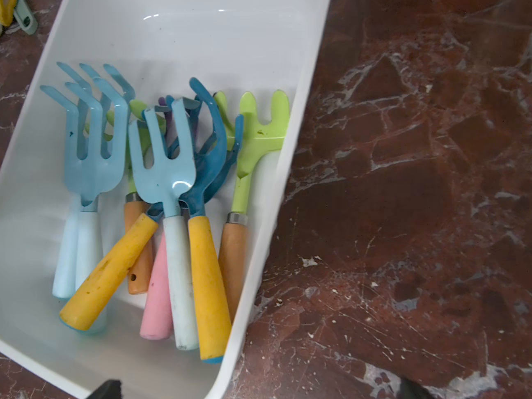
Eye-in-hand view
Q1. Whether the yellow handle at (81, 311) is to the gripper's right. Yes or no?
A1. no

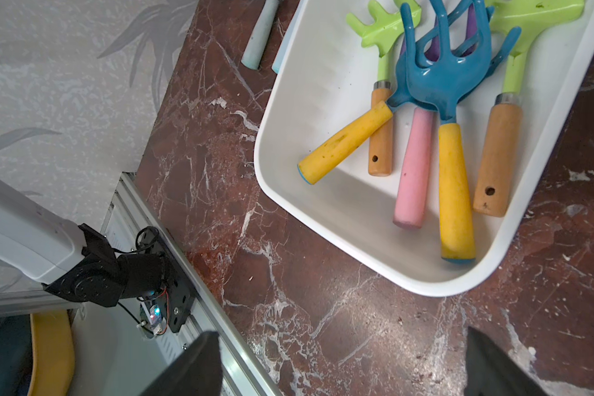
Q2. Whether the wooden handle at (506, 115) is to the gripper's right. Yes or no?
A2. yes

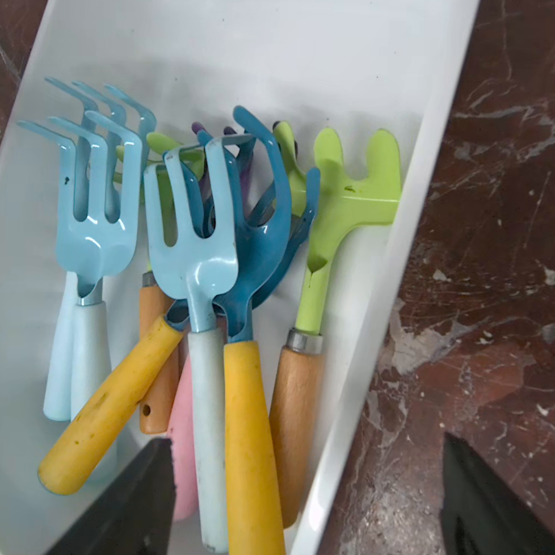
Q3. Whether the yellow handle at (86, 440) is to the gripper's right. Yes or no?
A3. no

